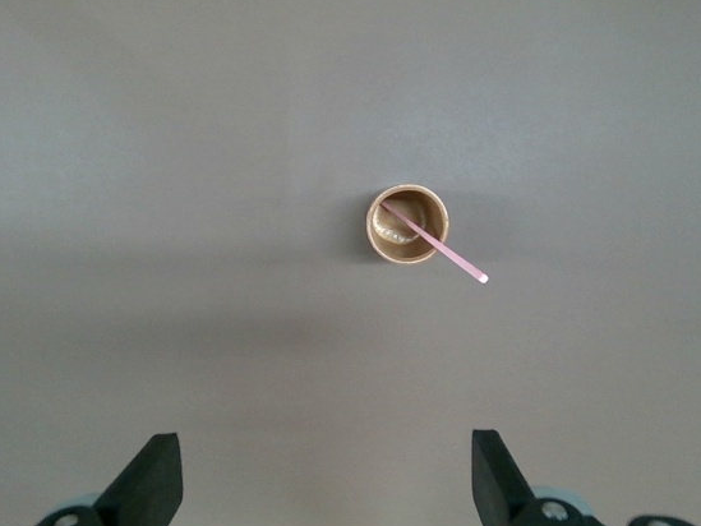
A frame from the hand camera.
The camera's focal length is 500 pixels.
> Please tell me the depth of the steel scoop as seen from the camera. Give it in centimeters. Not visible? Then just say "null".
null
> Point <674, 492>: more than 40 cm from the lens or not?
Yes
